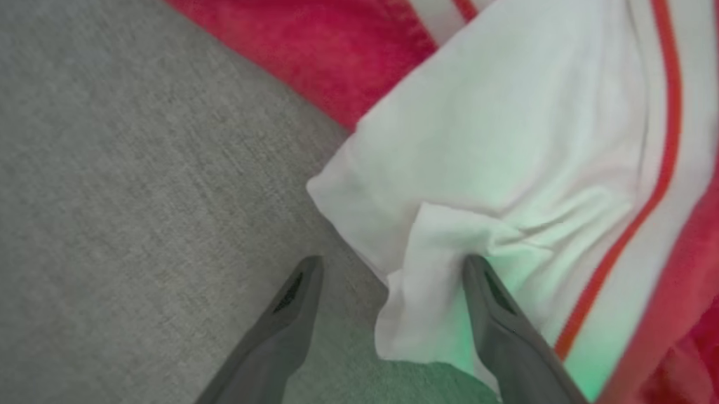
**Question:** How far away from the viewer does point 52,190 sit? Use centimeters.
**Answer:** That's 11.2 cm.

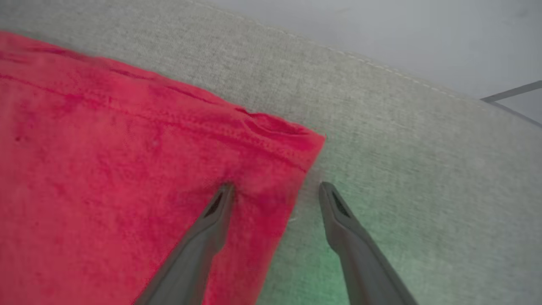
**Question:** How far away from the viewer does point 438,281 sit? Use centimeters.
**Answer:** That's 10.6 cm.

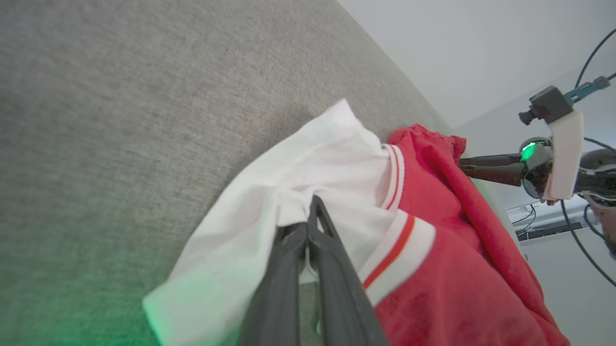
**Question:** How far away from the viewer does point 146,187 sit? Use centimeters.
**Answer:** That's 7.5 cm.

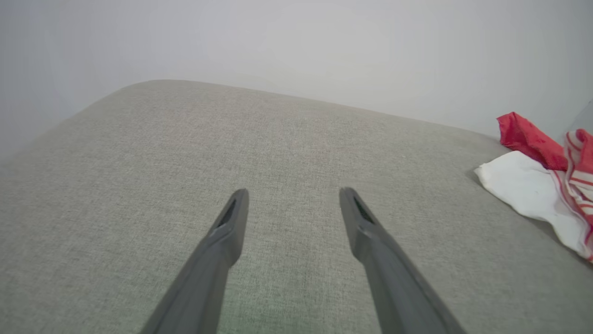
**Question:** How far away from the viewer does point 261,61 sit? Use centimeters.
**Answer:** That's 50.8 cm.

